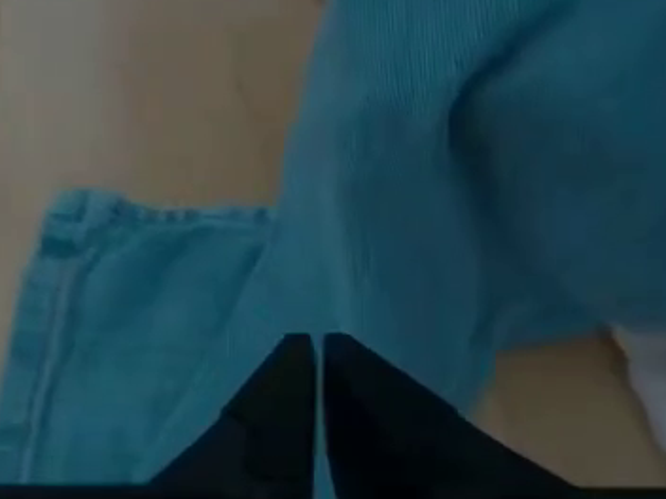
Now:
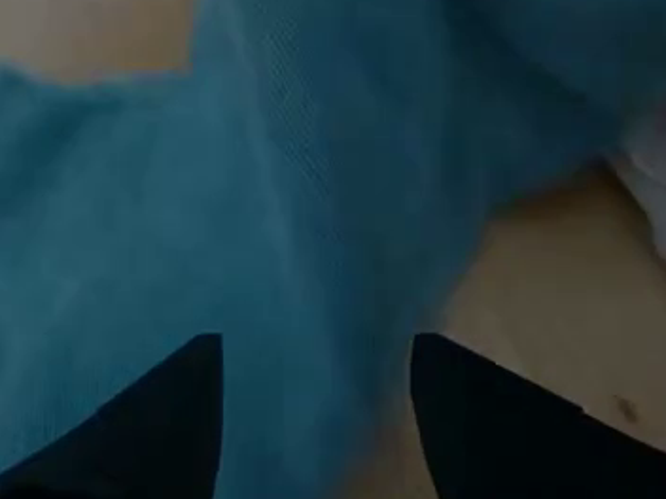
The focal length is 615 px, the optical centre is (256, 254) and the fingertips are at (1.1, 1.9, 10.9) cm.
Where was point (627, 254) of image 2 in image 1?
[608, 390]
